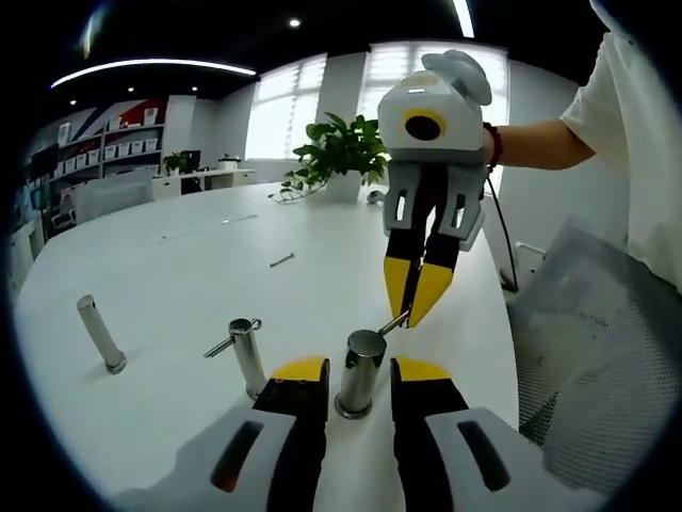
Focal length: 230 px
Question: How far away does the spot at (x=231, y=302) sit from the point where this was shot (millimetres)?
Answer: 210 mm or so.

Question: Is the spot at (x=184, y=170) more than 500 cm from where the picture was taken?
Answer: no

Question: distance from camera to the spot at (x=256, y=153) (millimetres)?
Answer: I'd say 3382 mm.

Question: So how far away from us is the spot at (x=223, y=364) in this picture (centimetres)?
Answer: I'd estimate 13.9 cm.

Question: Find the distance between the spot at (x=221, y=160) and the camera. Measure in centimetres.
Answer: Approximately 295.0 cm.

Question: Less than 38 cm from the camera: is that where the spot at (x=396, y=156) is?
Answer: yes

